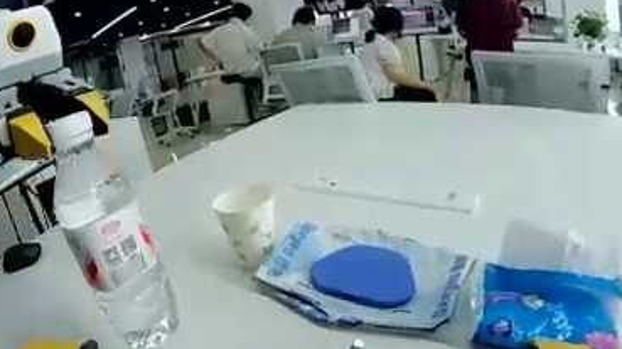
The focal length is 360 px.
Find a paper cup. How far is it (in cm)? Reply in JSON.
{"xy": [246, 221], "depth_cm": 39.7}
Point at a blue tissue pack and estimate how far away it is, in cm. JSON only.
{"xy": [550, 306], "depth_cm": 23.5}
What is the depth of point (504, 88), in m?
1.02
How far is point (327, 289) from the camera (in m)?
0.35
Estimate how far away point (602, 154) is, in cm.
52.0
